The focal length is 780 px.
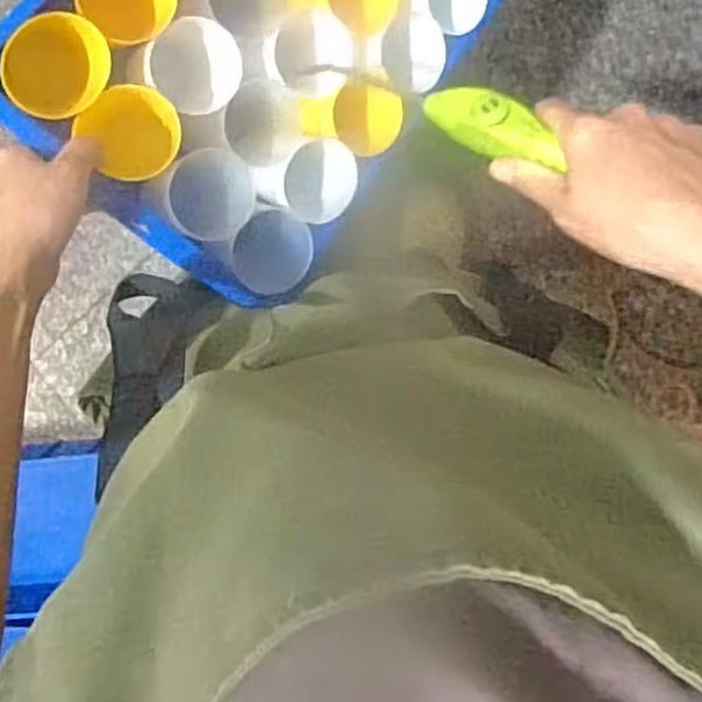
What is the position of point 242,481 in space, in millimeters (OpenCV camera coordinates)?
(-35, 38, 258)

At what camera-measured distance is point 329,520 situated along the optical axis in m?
0.233

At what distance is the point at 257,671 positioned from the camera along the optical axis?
0.199 m

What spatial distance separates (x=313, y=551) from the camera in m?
0.223

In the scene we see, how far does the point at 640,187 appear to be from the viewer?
0.351 metres

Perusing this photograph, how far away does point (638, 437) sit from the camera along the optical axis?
31.5 centimetres

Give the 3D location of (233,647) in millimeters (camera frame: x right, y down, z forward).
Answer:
(-29, 68, 204)

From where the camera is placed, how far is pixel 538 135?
399mm

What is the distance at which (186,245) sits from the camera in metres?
0.521

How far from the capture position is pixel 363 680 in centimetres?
19.8

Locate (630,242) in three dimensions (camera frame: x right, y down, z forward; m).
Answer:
(0.126, -0.053, 0.357)

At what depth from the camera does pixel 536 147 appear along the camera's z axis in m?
0.401
